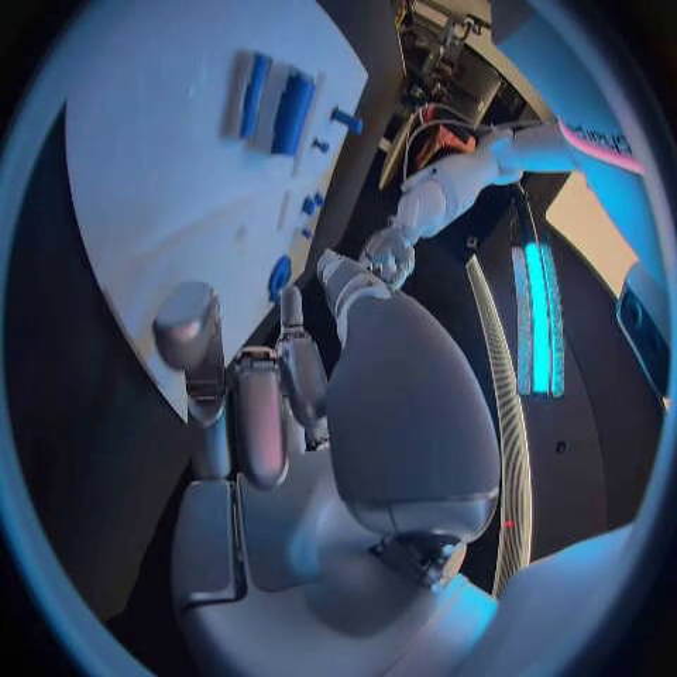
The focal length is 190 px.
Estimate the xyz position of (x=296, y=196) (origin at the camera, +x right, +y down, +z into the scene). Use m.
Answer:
(-0.055, -0.163, 0.246)

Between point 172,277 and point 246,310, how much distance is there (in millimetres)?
163

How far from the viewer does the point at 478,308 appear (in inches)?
93.30

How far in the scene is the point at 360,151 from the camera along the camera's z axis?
0.410 metres

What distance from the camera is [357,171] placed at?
50.0 centimetres

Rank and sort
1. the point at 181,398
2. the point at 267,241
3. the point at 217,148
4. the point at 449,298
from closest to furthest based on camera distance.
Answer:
the point at 217,148, the point at 181,398, the point at 267,241, the point at 449,298

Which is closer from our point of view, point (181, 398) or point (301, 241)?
point (181, 398)

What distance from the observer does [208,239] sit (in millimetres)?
134

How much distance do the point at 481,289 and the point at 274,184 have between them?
10.635ft

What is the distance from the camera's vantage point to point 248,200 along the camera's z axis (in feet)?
0.527

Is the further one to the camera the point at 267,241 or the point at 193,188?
the point at 267,241

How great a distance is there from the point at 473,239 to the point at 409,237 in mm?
3317

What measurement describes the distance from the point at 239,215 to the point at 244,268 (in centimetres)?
6.8

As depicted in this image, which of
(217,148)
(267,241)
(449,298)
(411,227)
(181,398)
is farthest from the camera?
(449,298)

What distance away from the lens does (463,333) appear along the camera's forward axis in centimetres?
179.4

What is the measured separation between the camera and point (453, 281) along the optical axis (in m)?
2.317

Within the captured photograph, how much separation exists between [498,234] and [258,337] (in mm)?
3518

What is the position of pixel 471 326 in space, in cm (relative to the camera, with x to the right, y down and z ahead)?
(168.8, -10.1, 198.9)

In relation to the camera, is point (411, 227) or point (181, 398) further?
point (411, 227)

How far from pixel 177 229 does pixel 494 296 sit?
312.0 cm

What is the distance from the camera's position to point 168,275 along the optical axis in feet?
0.359

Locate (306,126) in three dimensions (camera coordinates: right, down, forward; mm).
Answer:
(-32, -192, 165)

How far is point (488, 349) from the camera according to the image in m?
1.981
